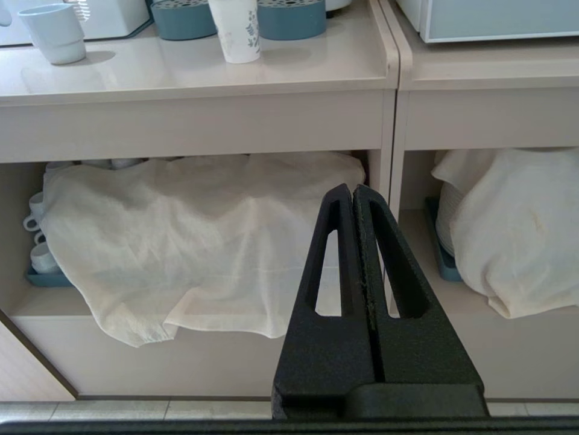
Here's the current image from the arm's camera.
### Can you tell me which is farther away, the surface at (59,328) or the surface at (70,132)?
The surface at (59,328)

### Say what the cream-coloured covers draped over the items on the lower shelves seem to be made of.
They seem to be made of thin woven fabric.

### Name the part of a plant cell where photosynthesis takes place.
The chloroplast

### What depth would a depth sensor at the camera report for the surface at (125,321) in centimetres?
Approximately 86.6 centimeters

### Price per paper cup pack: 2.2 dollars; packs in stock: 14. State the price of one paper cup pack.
One paper cup pack costs 2.2 dollars.

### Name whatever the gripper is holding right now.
Nothing; its jaws are empty.

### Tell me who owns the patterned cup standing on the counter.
I can't tell who owns the cup from a photo.

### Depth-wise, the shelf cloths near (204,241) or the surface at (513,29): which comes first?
The surface at (513,29)

